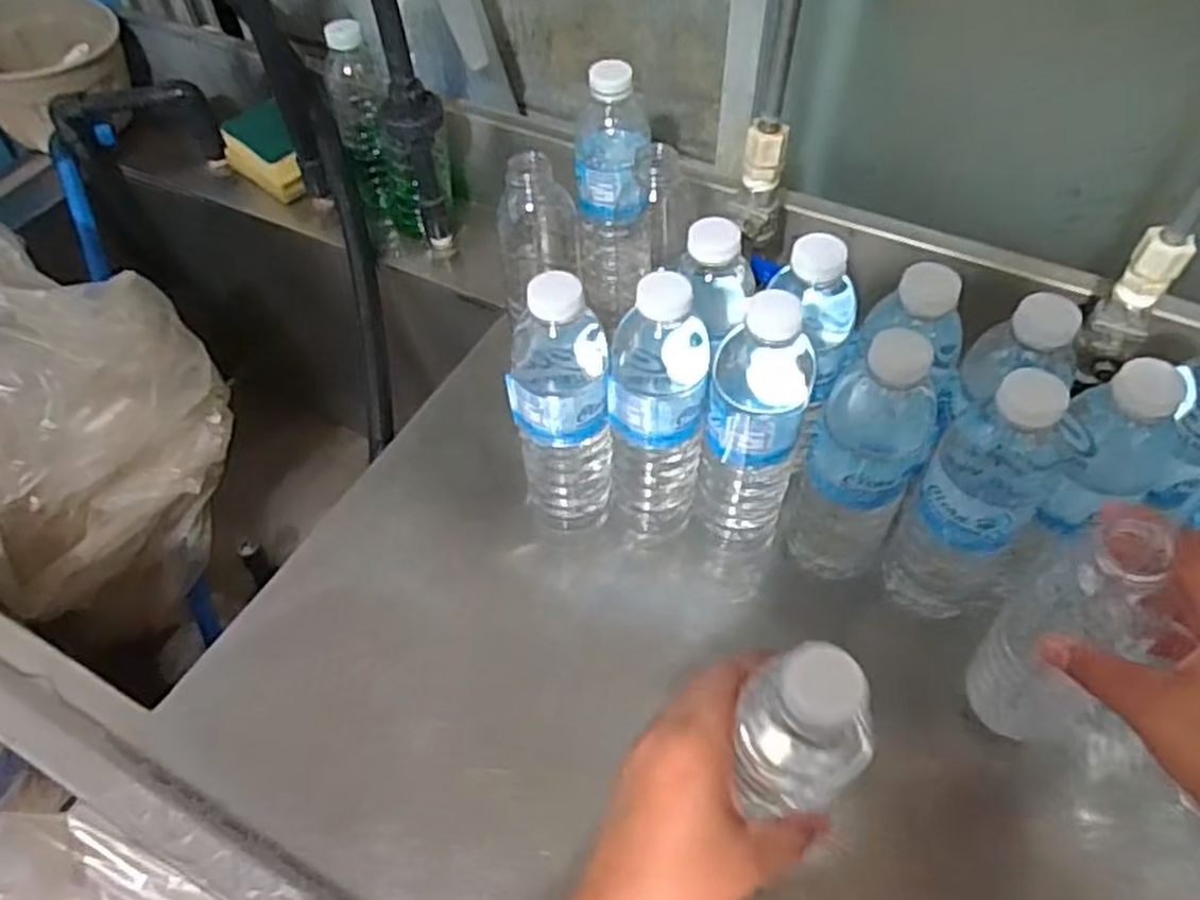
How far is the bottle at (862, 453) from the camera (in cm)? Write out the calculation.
Edge pixels: (922, 334), (804, 569)
Real span: about 16.1 cm
Span in pixels = sqrt((922 - 804)^2 + (569 - 334)^2) = 263 px
Focal length: about 820 px
Distance = focal length * real span / span in pixels = 820 * 16.1 / 263 = 50.2 cm
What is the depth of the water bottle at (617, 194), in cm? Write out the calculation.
Edge pixels: (610, 59), (610, 331)
Real span: about 21.9 cm
Span in pixels = 331 - 59 = 272 px
Distance = focal length * real span / span in pixels = 820 * 21.9 / 272 = 66.0 cm
